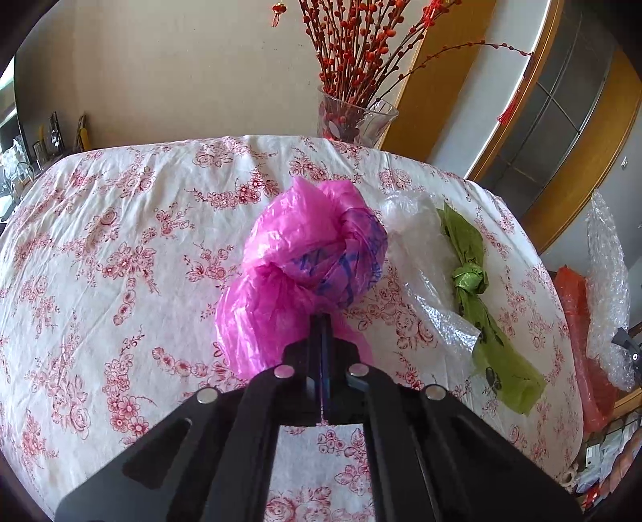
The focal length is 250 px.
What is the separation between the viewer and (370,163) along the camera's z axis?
228 mm

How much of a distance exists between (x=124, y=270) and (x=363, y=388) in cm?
15.1

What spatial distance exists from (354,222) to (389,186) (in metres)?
0.139

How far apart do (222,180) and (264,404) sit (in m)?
0.170

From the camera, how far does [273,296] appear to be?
9.9 centimetres

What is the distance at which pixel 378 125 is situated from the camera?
0.333 metres

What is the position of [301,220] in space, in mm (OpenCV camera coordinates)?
(-7, -18, 103)

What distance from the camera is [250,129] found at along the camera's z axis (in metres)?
0.604

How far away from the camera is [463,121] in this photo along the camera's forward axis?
22.35 inches

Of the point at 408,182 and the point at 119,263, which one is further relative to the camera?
the point at 408,182

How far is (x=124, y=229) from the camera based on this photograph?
0.447 ft

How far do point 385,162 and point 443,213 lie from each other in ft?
0.260

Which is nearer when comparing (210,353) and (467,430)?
(467,430)

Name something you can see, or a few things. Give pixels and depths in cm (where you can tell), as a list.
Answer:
- knotted pink plastic bag (309, 257): 10.3 cm
- clear plastic bag (417, 233)
- knotted green bag (478, 289): 15.5 cm
- floral tablecloth (120, 241): 13.1 cm

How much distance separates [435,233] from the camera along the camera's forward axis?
0.613 ft

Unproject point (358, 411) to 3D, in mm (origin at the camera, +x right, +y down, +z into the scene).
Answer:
(13, 48, 68)

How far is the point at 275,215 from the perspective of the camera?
10.7 centimetres

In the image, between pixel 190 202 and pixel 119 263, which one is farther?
pixel 190 202
